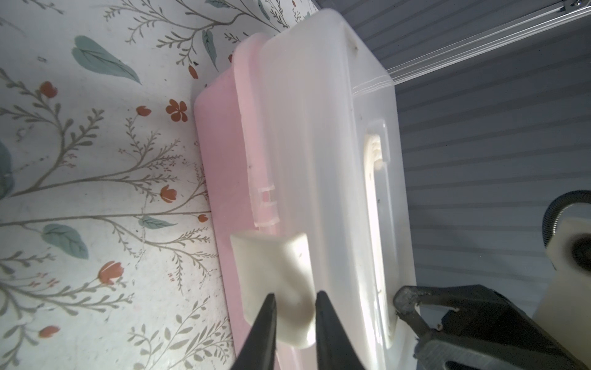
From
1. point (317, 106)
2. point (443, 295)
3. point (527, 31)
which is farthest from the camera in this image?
point (527, 31)

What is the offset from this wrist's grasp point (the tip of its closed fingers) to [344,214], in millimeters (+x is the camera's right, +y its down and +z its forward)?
(25, -37, 10)

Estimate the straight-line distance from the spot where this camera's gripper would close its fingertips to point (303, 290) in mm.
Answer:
8

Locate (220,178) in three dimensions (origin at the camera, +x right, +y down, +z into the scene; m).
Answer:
(-0.057, -0.005, 0.157)

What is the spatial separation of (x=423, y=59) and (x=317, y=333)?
2.508ft

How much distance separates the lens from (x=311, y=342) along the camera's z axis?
3.66 inches

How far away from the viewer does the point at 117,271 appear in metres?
0.12

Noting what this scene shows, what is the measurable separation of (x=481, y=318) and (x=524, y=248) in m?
0.56

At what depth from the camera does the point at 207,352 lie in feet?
0.54

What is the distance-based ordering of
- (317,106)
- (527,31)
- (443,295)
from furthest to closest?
1. (527,31)
2. (443,295)
3. (317,106)

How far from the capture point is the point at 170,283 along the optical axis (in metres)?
0.15

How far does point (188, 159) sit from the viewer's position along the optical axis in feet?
0.54

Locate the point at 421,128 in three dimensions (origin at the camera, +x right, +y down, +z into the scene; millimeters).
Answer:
(388, -164, 642)

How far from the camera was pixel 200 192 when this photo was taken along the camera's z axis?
17.0cm

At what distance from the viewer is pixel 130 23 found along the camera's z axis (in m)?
0.14

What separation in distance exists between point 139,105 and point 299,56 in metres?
0.11

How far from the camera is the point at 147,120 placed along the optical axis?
0.472ft

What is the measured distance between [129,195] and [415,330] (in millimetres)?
218

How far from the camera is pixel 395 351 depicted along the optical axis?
0.452ft

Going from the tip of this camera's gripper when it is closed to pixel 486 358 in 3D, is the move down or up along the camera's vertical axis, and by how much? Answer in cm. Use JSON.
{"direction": "down", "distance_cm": 3.4}

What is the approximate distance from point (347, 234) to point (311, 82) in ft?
0.24

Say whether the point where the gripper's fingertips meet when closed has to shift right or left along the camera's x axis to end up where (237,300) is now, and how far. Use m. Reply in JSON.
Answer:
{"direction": "left", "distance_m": 0.049}

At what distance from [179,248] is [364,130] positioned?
0.488 ft

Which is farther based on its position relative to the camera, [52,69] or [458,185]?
[458,185]

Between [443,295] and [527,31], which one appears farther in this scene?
[527,31]

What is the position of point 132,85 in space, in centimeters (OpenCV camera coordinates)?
(-10.9, -6.2, 13.8)
